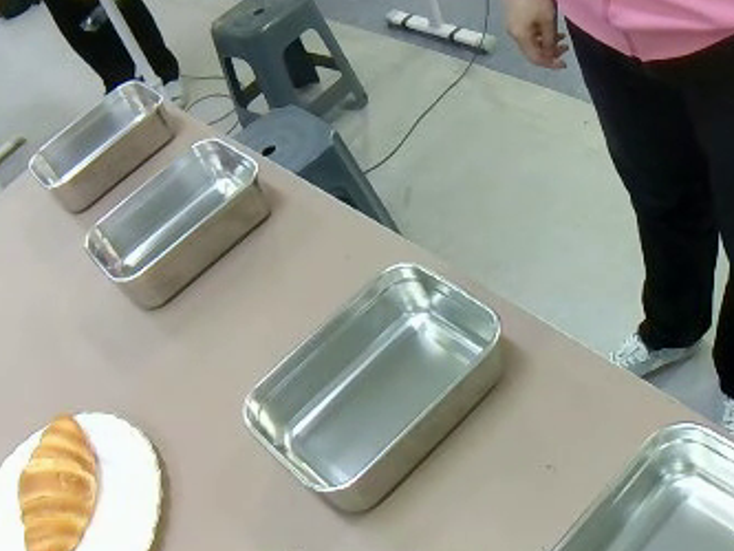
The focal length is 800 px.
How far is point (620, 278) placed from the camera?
1767 millimetres

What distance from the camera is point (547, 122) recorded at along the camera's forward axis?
88.38 inches

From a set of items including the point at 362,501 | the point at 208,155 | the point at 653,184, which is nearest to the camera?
the point at 362,501

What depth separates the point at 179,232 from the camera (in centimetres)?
84.4

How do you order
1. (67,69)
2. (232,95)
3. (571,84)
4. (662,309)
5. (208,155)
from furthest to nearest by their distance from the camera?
(67,69), (232,95), (571,84), (662,309), (208,155)

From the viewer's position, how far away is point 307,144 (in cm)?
171.6

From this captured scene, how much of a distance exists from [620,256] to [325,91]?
48.77 inches

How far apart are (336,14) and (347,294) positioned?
2643mm

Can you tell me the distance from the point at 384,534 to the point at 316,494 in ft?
0.22

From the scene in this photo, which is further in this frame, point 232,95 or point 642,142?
point 232,95

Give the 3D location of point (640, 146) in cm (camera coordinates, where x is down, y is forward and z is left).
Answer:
(-19.5, 110.3, -39.5)

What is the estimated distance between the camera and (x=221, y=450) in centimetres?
64.2

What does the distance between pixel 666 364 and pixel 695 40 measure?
0.92m

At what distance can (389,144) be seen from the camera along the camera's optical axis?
242.0 cm

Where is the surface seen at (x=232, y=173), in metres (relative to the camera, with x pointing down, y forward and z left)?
(-0.111, 0.847, 0.147)

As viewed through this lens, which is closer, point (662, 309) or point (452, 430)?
point (452, 430)

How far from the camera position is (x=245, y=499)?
0.60 meters

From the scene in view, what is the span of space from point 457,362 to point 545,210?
1458 millimetres

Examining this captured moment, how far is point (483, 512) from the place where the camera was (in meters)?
0.53

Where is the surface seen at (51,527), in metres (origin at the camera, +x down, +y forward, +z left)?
(0.202, 0.606, 0.270)

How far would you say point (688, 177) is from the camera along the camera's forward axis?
1144 mm

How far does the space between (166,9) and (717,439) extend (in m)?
3.87
